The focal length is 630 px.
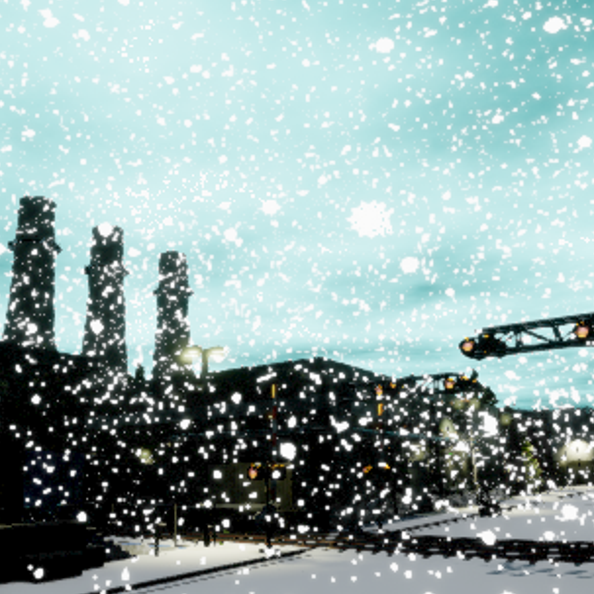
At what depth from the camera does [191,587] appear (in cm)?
2092

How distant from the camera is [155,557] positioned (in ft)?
86.8

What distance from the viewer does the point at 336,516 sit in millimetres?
40728

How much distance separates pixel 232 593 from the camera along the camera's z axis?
19.9m

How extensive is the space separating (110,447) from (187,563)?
2811 centimetres

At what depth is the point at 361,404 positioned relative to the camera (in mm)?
47123

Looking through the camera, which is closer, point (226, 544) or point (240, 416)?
point (226, 544)

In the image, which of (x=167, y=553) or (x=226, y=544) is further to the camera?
(x=226, y=544)

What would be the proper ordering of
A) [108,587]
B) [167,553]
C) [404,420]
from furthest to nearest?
[404,420], [167,553], [108,587]

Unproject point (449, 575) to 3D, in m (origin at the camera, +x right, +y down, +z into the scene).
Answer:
(5.39, 10.27, 23.42)

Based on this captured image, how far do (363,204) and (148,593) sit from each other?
2048cm

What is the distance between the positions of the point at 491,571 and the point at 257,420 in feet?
72.3

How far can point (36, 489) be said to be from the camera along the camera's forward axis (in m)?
33.7

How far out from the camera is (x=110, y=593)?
19045mm

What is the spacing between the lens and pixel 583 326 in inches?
962

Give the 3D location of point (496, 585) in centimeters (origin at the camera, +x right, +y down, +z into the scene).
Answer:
(644, 964, 2142)

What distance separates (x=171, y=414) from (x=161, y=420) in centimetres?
110

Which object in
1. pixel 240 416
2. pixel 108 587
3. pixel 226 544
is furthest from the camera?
pixel 240 416

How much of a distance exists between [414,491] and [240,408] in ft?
60.6

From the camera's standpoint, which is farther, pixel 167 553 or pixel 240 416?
pixel 240 416

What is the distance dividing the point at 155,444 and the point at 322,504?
1519 cm

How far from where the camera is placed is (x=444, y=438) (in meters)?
57.7

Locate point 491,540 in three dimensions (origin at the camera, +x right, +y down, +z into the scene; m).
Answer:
(2.28, 2.97, 7.81)
